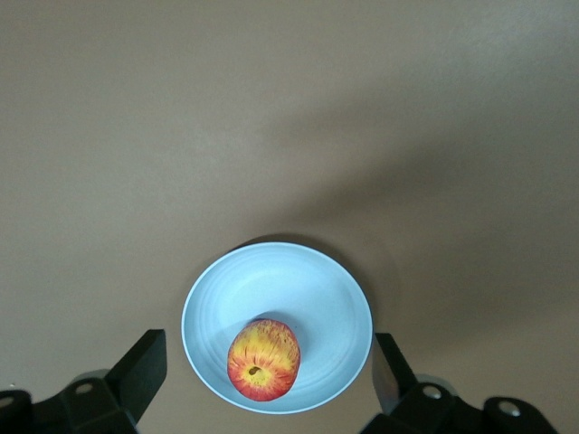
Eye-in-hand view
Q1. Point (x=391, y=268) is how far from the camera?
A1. approx. 37.3 cm

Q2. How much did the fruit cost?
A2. I can't tell the fruit's price from the photo.

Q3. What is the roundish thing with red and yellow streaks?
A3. It is an apple.

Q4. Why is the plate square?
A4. It isn't square; it's round.

